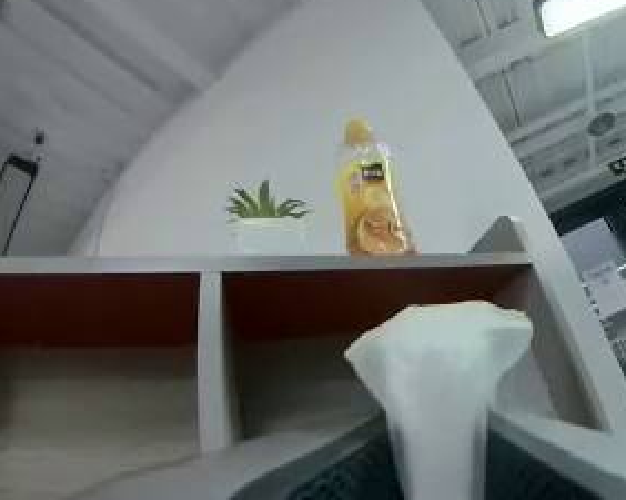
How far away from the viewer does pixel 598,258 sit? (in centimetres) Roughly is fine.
Around 216 cm.
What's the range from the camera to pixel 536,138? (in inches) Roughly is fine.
It's about 73 in away.
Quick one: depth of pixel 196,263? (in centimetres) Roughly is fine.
It's roughly 20 cm from the lens.
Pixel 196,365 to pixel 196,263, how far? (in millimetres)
About 137 mm, straight-line.
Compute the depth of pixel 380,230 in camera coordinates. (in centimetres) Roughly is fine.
I'd estimate 28 cm.
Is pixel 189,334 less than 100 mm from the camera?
No.
